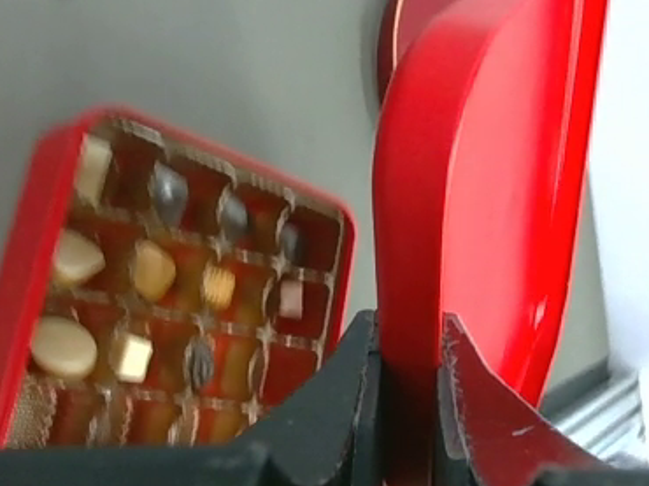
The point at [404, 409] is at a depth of 0.112 meters.
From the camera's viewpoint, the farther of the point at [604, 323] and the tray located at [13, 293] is the point at [604, 323].
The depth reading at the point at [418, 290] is 0.105 meters.
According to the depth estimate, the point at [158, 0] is 0.429 meters from the camera.
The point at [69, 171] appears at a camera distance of 0.336 meters.
